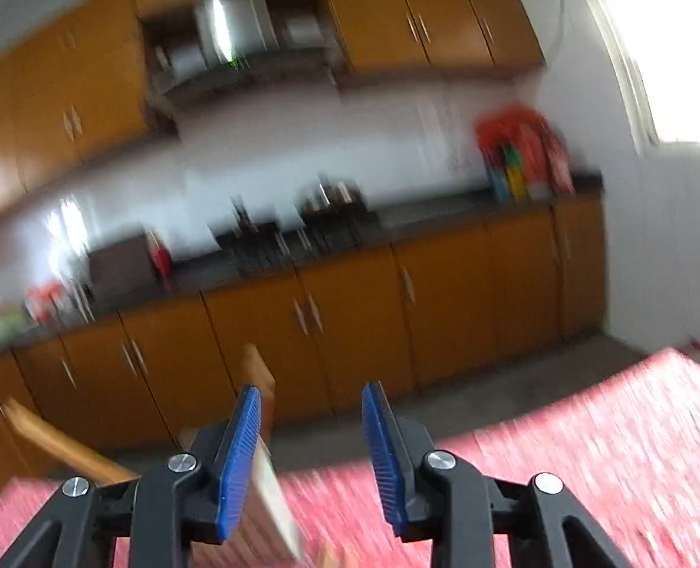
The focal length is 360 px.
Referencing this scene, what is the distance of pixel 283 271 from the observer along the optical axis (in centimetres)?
136.4

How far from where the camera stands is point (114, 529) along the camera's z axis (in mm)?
56

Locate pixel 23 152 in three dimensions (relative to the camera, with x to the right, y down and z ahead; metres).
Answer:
(-1.656, -0.724, 1.221)

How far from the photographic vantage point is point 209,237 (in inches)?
72.51

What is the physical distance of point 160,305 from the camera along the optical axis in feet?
4.303

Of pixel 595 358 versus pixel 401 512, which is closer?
pixel 401 512

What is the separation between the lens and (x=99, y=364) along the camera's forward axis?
1.314 meters

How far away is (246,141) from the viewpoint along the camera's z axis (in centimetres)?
177.8

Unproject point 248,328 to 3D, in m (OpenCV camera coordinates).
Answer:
(-0.397, 0.174, 1.387)

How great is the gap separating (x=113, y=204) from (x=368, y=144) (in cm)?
147.2

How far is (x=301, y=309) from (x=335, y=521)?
1085 mm

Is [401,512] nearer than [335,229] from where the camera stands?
Yes

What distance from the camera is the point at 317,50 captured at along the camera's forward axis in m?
1.350

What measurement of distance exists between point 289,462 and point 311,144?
5.075 feet

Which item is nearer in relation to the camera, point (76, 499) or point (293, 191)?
point (76, 499)

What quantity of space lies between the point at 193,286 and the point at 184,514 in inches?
55.77

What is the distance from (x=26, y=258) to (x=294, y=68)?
80.37 inches

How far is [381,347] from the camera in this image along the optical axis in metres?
1.488

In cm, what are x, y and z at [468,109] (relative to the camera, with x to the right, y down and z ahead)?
(71.9, -103.1, 190.4)

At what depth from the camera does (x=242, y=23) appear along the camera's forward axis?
4.434 feet

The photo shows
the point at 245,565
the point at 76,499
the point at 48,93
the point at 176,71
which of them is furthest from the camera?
the point at 176,71

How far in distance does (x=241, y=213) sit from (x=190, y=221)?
53.1 cm

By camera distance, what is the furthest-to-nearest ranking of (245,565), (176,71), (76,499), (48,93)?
(176,71)
(48,93)
(245,565)
(76,499)
